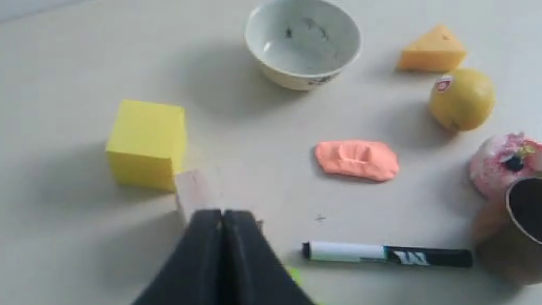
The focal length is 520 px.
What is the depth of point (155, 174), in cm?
47.5
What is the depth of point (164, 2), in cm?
66.3
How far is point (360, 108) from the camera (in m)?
0.564
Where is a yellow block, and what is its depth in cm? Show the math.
Location: (145, 147)
Opposite edges: (140, 185), (151, 104)
Size in pixels = sqrt((151 - 140)^2 + (185 - 104)^2) = 82 px
True size ≈ 7.8 cm
Distance = focal length * true size / size in pixels = 520 * 7.8 / 82 = 49.5 cm
